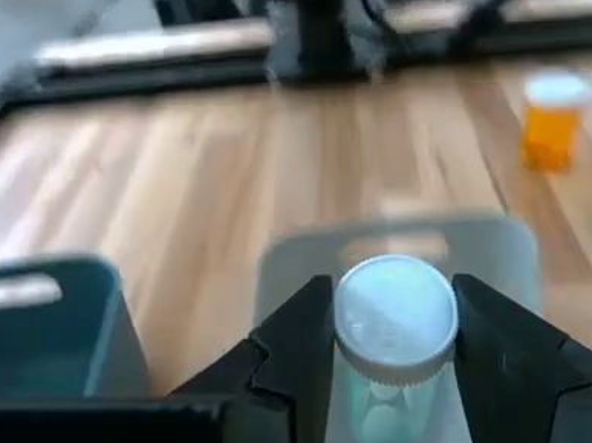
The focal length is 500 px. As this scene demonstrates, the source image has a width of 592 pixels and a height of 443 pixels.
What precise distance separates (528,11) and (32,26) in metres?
3.66

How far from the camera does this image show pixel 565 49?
507mm

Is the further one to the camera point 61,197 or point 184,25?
point 184,25

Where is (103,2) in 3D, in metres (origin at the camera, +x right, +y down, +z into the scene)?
(-1.332, -1.534, 3.581)

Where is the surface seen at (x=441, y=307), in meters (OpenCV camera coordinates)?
(0.028, 0.017, 0.093)

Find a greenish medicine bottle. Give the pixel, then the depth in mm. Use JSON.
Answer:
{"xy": [393, 338], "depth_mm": 90}

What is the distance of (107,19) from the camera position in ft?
10.91

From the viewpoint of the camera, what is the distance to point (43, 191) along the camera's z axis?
1.578ft

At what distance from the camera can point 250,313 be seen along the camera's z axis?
1.096 ft

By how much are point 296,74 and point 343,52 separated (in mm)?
58

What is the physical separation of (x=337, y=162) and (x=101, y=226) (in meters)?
0.20

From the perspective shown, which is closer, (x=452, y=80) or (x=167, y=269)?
(x=167, y=269)

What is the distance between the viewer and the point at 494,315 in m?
0.08

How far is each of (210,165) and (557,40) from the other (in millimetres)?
391

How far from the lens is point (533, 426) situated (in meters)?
0.06

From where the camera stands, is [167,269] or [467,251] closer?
[467,251]

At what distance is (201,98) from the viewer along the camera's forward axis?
0.56m

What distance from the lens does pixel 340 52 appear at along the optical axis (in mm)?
534
